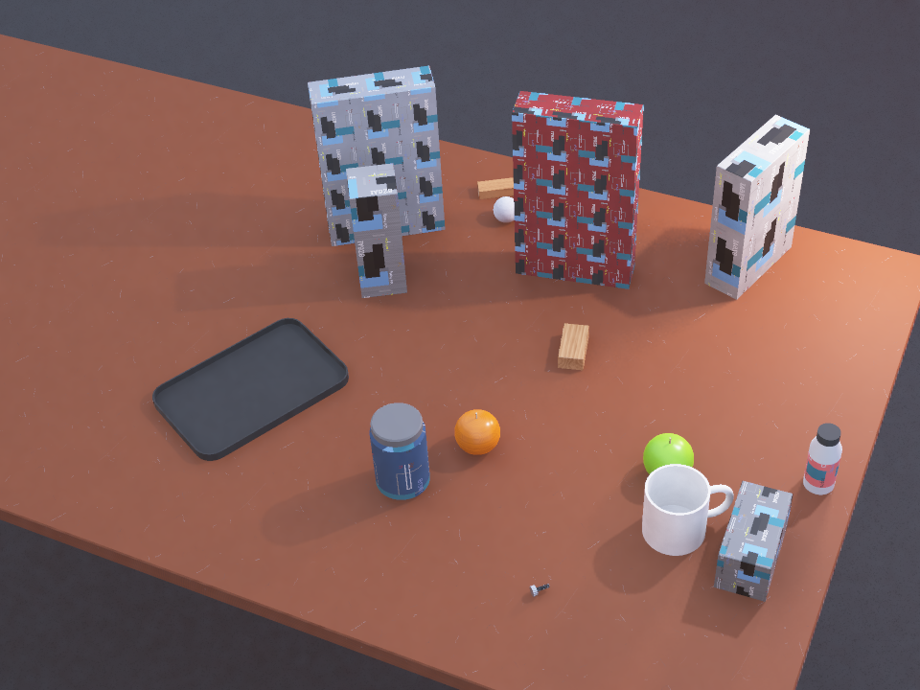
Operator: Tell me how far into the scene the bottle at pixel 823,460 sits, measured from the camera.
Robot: roughly 1.91 meters
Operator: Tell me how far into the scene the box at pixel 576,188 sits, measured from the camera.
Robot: roughly 2.14 meters
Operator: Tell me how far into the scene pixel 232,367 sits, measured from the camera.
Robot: roughly 2.18 meters
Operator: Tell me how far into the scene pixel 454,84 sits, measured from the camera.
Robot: roughly 4.10 meters
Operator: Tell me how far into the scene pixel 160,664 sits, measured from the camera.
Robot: roughly 2.81 meters
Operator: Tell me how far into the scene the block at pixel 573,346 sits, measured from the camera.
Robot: roughly 2.15 meters
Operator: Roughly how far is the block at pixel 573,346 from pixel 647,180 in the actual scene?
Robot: roughly 1.70 meters
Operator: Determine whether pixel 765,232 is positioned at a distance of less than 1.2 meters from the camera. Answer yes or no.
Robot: no
